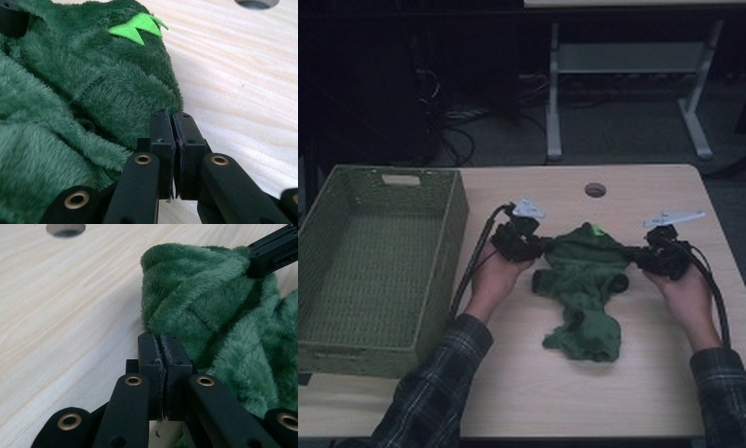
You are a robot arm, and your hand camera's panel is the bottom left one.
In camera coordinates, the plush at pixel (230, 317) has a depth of 0.156 meters.
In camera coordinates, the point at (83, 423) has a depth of 0.055 meters.
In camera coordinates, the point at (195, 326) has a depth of 0.142 meters.
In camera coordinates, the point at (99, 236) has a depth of 0.257 meters.
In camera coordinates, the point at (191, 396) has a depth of 0.068 meters.
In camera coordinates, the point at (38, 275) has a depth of 0.208 meters.
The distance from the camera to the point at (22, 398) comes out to 0.142 meters.
